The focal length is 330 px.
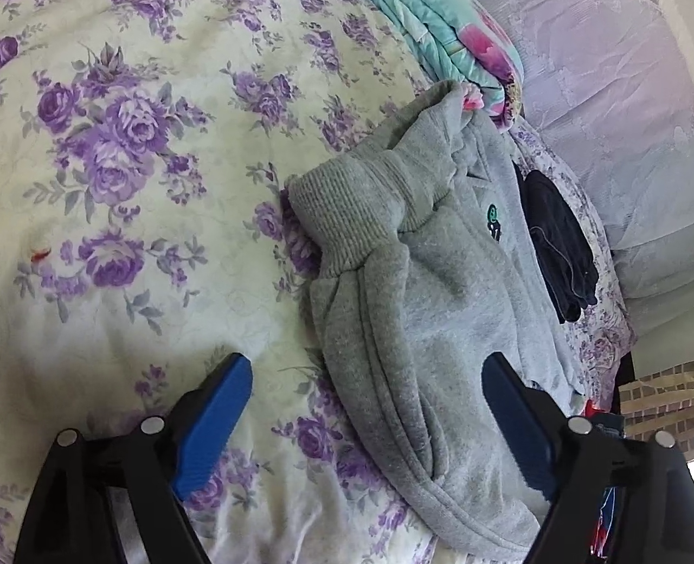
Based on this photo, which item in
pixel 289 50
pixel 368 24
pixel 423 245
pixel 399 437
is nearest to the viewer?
pixel 399 437

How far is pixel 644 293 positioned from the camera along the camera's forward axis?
832 mm

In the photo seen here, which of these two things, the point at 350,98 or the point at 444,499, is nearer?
the point at 444,499

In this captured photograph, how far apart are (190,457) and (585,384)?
0.970m

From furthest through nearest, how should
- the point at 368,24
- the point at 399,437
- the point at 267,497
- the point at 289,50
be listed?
the point at 368,24, the point at 289,50, the point at 399,437, the point at 267,497

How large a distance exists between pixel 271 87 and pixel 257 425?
0.548 feet

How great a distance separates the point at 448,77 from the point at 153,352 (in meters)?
0.463

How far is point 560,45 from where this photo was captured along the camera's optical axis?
53.0cm

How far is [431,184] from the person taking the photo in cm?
18.1

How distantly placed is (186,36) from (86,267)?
5.08 inches

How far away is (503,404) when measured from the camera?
3.49 inches

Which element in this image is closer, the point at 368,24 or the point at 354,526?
the point at 354,526

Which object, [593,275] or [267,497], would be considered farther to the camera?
[593,275]

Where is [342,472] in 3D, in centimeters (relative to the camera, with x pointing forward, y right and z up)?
(11.8, -0.3, -7.6)

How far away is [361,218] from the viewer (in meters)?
0.137

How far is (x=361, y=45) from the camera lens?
26.2 centimetres

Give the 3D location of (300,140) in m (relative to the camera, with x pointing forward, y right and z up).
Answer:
(0.167, -0.026, 0.075)

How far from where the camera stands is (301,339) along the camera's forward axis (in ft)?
0.422

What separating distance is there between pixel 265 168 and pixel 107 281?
8.7 centimetres

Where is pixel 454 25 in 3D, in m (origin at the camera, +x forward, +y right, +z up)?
(0.344, 0.144, 0.354)

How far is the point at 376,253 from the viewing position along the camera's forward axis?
132mm

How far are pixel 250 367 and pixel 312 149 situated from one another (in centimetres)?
12.1

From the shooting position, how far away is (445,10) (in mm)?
332
